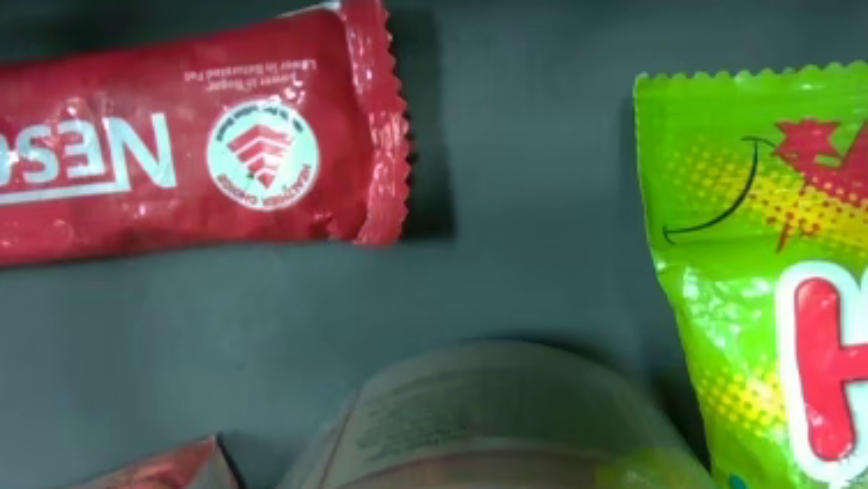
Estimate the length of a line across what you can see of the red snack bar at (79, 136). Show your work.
Real span ≈ 2.7 cm
Opposite edges: (73, 59), (89, 254)
Apparent span = sqrt((89 - 73)^2 + (254 - 59)^2) = 196 px
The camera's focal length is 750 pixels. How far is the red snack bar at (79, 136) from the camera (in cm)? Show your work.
Distance = focal length * real span / apparent span = 750 * 2.7 / 196 = 10.3 cm
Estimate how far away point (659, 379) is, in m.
0.117
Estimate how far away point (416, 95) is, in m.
0.110
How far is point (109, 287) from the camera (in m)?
0.116
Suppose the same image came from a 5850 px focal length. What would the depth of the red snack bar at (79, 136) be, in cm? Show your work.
Distance = focal length * real span / apparent span = 5850 * 2.7 / 196 = 80.6 cm
